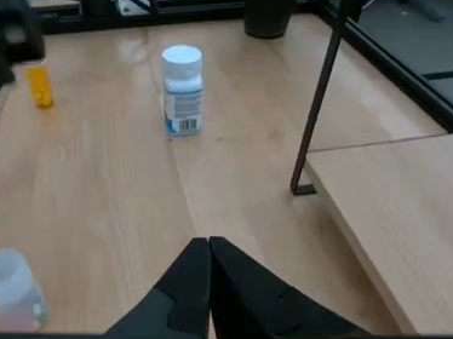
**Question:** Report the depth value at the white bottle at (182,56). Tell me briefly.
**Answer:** Depth: 384 millimetres.

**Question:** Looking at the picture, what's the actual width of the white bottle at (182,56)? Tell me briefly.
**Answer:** 37 millimetres, roughly.

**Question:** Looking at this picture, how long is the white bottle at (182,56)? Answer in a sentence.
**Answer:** I'd put the white bottle at (182,56) at 91 millimetres.

